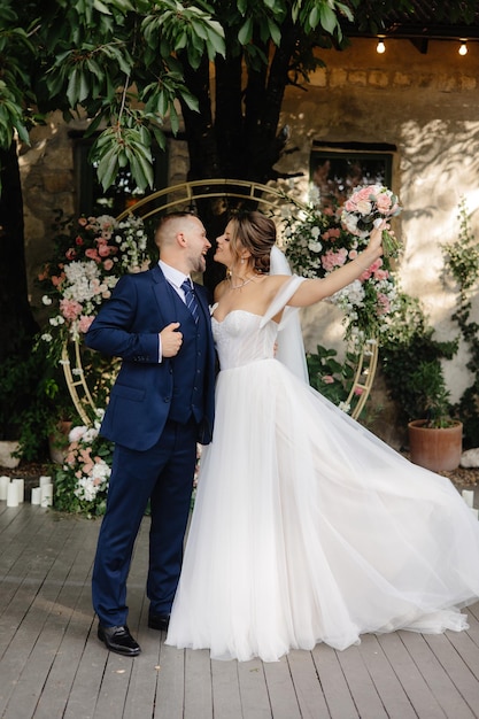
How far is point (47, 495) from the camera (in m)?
6.781
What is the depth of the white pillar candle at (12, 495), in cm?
676.6
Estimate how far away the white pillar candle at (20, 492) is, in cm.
681.6
